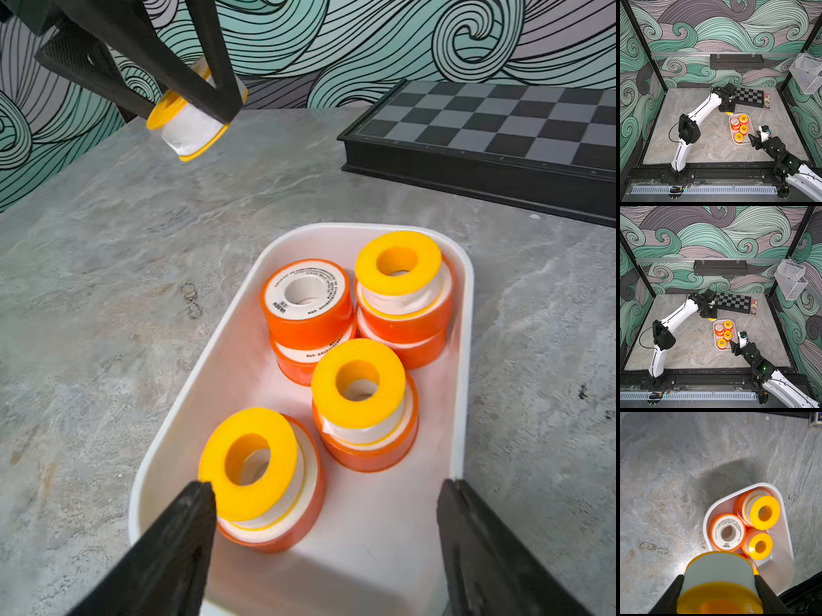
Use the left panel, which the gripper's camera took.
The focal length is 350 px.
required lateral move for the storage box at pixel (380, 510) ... right
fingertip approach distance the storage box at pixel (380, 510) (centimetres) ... 7
